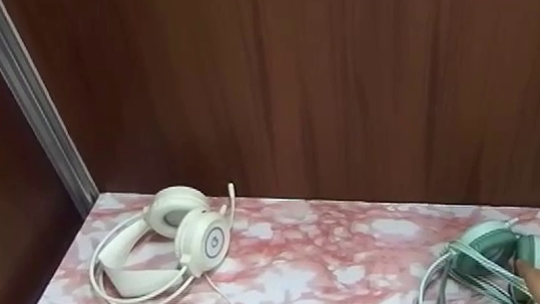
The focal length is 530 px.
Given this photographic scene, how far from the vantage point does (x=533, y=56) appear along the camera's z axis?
73.8cm

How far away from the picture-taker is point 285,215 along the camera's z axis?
0.96 metres

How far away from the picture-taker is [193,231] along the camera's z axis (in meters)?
0.84

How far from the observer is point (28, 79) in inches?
35.77

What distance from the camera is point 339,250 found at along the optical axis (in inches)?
34.79

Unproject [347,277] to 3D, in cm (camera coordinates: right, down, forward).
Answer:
(12.6, 20.5, 83.8)

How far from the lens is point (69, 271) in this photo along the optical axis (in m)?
0.93

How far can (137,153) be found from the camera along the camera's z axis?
3.326ft

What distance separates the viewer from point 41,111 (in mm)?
941

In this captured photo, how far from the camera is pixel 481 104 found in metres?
0.80
